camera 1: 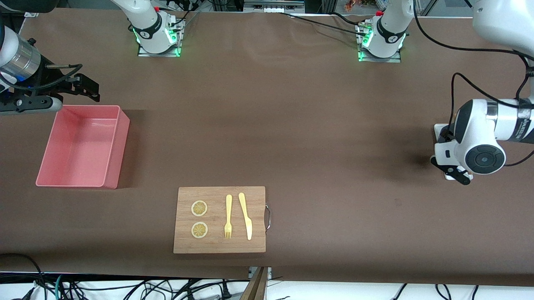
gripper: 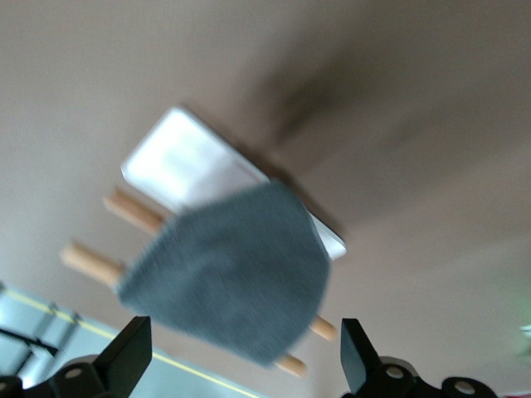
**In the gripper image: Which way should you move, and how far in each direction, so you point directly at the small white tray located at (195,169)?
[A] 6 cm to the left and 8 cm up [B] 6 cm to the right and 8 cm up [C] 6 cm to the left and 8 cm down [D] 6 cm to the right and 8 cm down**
[A] 6 cm to the left and 8 cm up

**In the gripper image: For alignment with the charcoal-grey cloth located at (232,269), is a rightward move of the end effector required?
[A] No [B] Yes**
[A] No

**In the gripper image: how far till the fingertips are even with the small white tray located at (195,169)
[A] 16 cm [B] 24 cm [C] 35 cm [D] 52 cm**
[A] 16 cm

